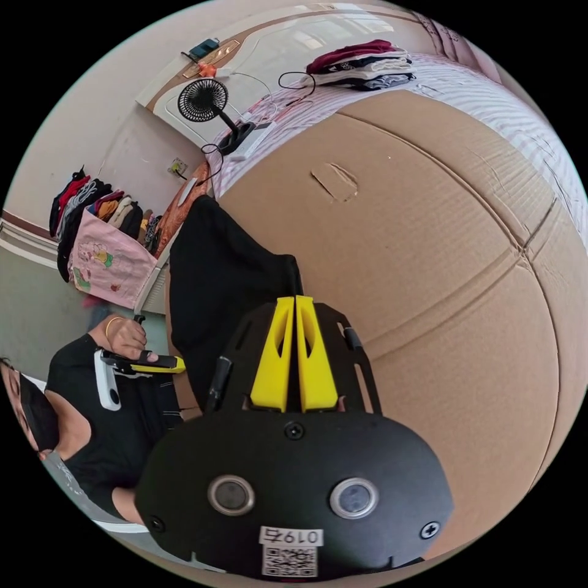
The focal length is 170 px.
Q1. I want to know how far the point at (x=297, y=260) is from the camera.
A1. 28.2 centimetres

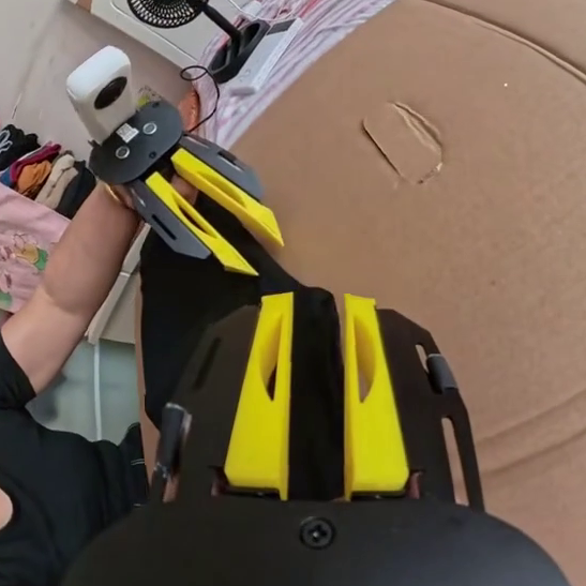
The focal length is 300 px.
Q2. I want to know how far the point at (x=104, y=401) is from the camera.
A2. 154.4 centimetres

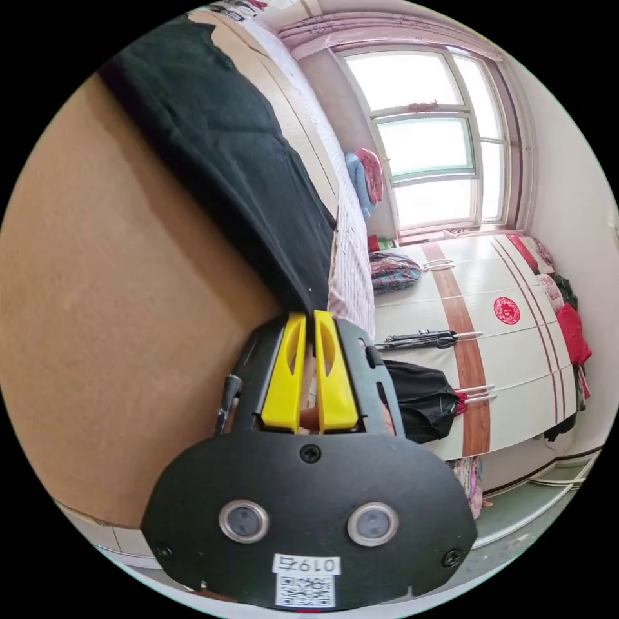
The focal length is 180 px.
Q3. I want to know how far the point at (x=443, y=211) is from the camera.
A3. 244.3 centimetres

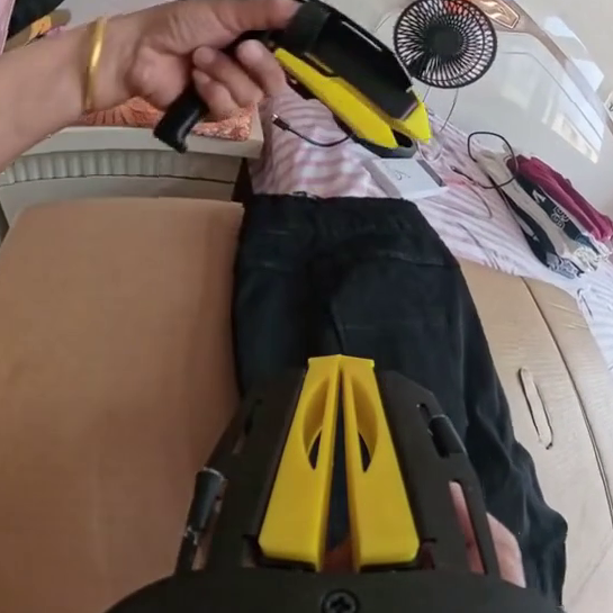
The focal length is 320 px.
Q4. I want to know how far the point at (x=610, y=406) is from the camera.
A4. 49.2 centimetres

